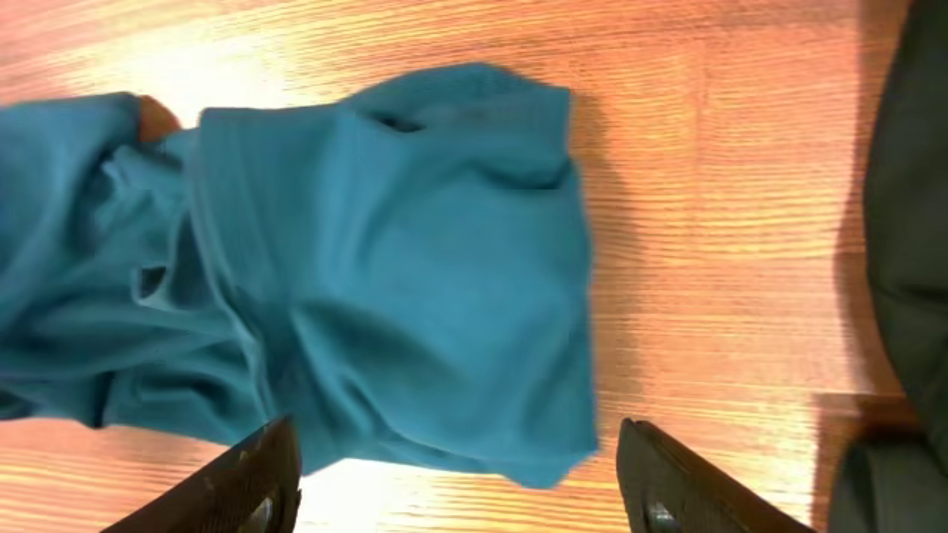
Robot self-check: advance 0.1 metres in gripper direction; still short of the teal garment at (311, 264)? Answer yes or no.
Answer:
Yes.
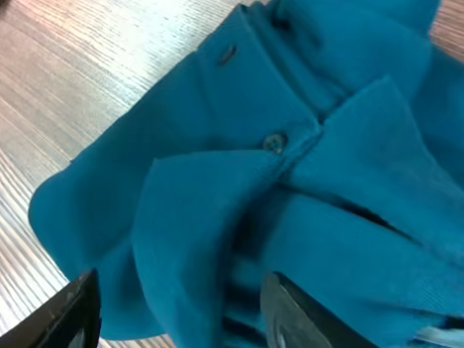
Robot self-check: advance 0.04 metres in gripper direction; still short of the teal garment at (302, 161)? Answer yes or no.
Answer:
Yes.
